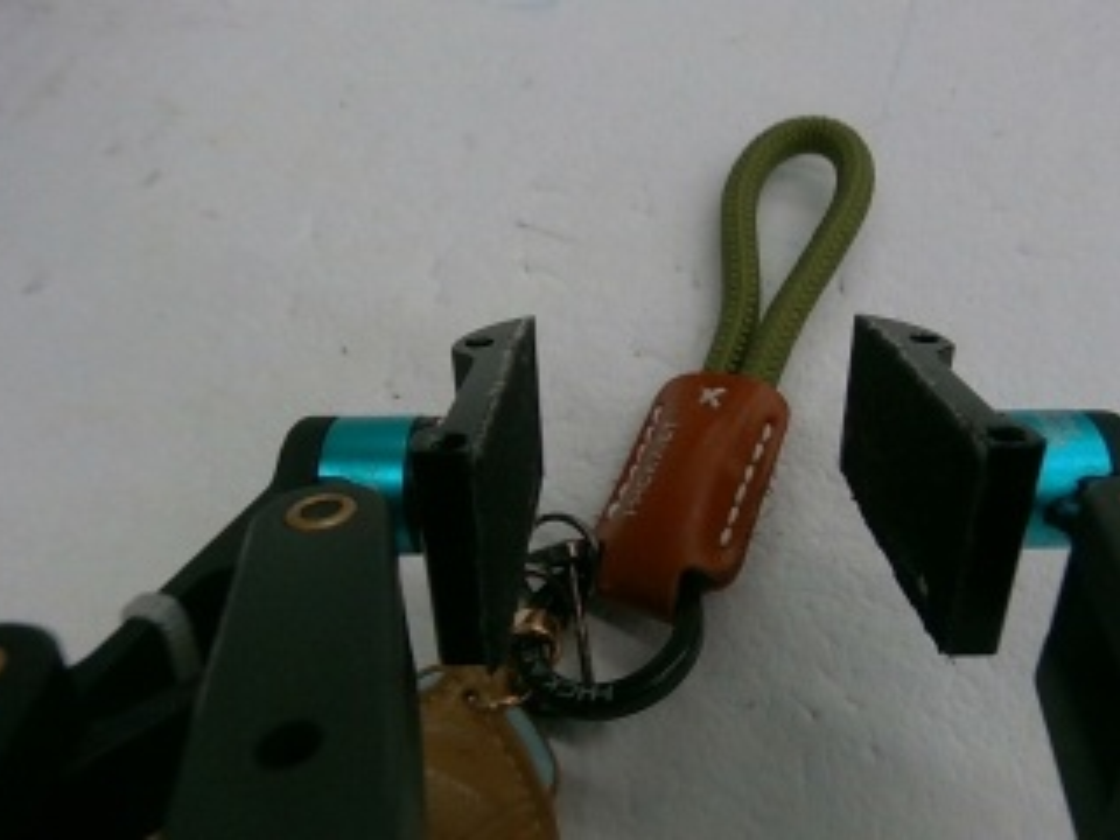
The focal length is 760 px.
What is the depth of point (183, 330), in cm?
14.6
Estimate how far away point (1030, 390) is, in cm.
13.5
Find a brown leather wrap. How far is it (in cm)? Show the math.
Pixel: (677, 523)
Endpoints: (648, 609), (726, 376)
Span in pixels = sqrt((726 - 648)^2 + (609 - 376)^2) = 246 px
True span: about 3.8 cm
Depth = focal length * true span / span in pixels = 760 * 3.8 / 246 = 11.7 cm
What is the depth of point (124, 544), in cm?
12.6
